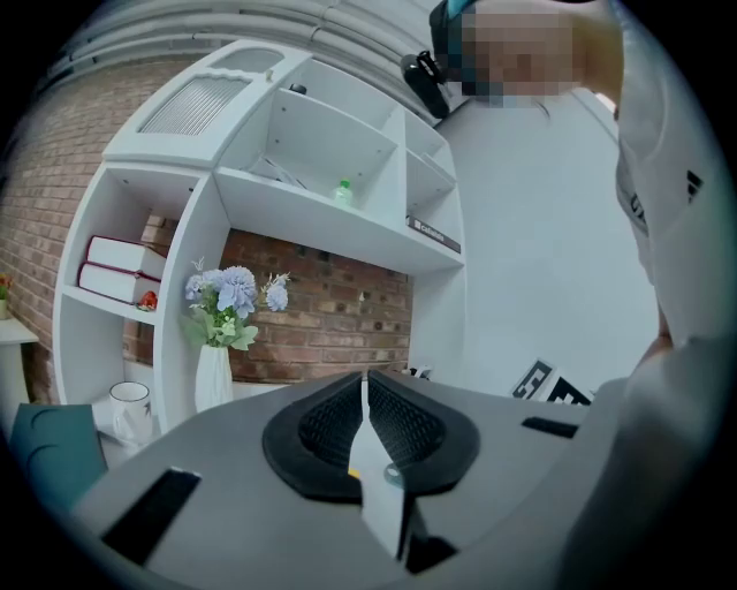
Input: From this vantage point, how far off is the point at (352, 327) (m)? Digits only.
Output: 0.643
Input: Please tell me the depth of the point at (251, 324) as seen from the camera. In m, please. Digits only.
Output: 0.476
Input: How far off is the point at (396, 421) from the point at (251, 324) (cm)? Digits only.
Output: 54.5
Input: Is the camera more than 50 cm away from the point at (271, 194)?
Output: No
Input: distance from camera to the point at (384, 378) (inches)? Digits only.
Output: 3.7
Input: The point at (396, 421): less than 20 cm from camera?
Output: Yes
